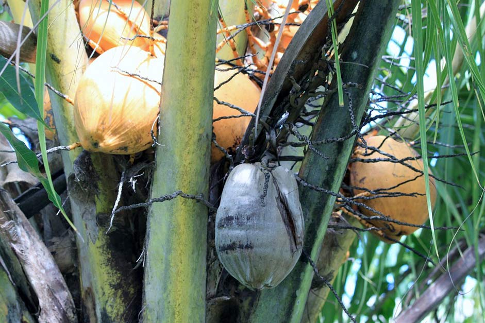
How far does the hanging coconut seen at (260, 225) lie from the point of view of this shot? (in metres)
1.523 metres
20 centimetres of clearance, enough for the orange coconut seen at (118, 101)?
yep
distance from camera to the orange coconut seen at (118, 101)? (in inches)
63.7 inches
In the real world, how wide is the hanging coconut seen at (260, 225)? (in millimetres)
160 millimetres
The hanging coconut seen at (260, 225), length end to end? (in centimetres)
22.8 centimetres
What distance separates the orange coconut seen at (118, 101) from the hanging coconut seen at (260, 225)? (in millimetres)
366 millimetres
